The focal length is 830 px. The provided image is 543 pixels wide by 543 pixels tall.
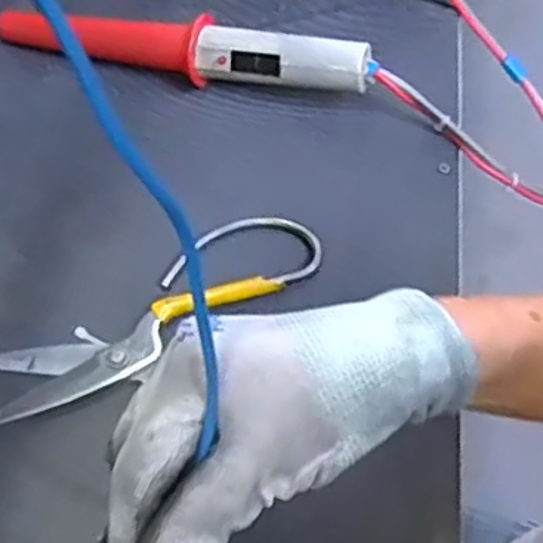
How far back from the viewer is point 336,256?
46.2 cm

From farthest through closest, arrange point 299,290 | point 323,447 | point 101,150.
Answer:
point 101,150 > point 299,290 > point 323,447

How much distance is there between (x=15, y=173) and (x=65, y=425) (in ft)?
0.540

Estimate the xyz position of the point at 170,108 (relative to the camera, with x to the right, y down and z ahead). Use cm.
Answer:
(-6.3, -10.2, 51.6)

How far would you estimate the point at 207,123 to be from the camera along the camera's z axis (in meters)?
0.510

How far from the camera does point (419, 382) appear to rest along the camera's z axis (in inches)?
11.49

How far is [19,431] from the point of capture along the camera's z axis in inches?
16.82

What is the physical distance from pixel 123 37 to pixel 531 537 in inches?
15.79

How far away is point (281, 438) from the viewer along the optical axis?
27.7 cm

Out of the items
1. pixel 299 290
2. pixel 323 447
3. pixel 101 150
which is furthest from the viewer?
pixel 101 150

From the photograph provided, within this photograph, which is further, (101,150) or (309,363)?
(101,150)

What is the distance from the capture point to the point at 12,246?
481 millimetres

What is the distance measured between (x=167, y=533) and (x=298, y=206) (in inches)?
9.38

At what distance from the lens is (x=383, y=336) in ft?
0.966

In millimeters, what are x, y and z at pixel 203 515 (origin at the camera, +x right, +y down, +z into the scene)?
(-23, 82, 282)

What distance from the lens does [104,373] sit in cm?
42.9

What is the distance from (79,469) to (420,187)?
243mm

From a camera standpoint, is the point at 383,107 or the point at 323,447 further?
the point at 383,107

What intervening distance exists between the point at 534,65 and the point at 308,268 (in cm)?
113.4

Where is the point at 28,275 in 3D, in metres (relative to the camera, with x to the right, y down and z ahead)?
(-0.137, 0.002, 0.471)

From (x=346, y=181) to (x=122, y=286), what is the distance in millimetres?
142

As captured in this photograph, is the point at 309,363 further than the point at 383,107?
No

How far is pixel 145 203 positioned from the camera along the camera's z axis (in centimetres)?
48.2
